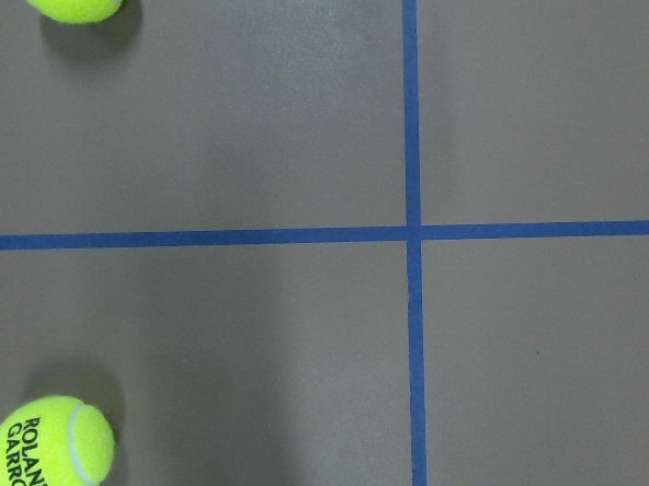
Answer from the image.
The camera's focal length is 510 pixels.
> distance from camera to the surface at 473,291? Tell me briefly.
Depth: 34.7cm.
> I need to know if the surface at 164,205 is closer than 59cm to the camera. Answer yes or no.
Yes
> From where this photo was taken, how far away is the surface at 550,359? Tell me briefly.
Close to 34.7cm.
